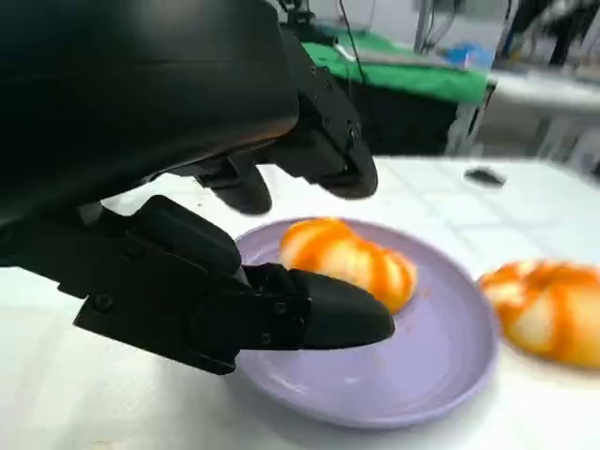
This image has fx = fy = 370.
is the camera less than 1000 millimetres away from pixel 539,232 Yep.
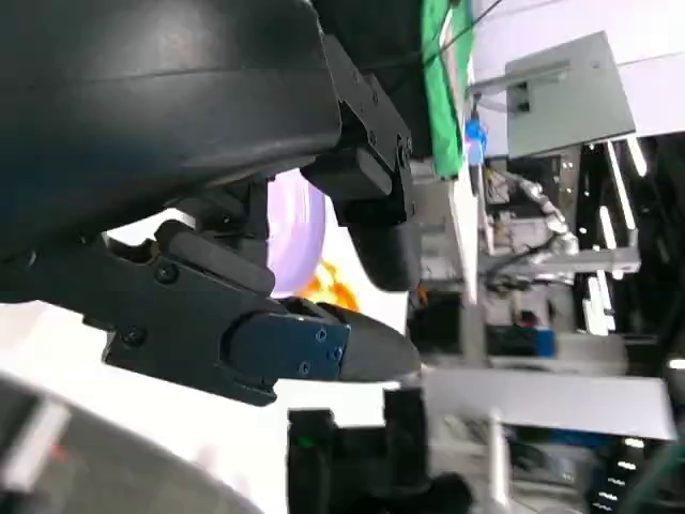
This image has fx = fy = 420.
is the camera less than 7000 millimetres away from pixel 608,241 Yep.
